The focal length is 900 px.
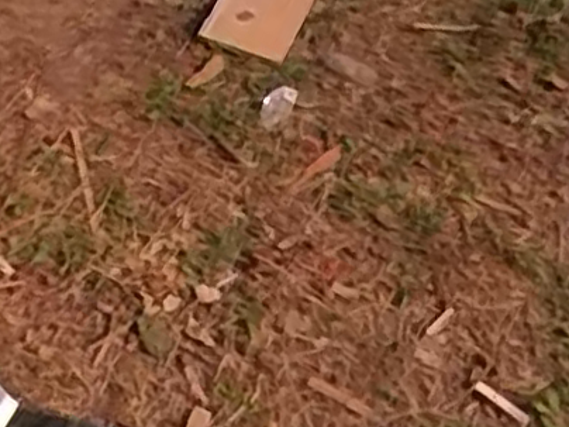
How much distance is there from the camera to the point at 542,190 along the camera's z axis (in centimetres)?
90.8

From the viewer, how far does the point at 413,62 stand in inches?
39.51

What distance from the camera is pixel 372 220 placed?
866 millimetres

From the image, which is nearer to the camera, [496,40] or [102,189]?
[102,189]

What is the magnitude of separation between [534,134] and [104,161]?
0.444m

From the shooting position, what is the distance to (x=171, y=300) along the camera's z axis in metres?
0.798

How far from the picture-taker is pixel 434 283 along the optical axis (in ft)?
2.709

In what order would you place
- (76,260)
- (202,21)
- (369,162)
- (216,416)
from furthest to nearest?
1. (202,21)
2. (369,162)
3. (76,260)
4. (216,416)

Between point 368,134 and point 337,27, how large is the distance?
0.167 metres

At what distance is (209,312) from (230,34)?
0.383 metres

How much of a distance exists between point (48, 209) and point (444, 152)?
15.63 inches

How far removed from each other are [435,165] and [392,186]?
5.2cm

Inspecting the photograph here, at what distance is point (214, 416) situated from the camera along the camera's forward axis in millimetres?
730

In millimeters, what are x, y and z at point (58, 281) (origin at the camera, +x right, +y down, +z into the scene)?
(-199, 59, 798)

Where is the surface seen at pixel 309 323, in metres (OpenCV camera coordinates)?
(0.022, 0.096, 0.794)

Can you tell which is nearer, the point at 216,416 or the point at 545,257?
the point at 216,416

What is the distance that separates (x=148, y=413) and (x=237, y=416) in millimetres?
71

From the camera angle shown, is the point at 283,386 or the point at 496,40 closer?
the point at 283,386

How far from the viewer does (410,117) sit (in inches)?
37.10

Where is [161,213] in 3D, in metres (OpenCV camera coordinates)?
(-0.118, 0.000, 0.861)

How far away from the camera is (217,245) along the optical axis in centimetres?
83.3

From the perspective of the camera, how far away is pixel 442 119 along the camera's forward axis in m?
0.945

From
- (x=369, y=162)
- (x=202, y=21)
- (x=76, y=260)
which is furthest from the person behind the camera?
(x=202, y=21)
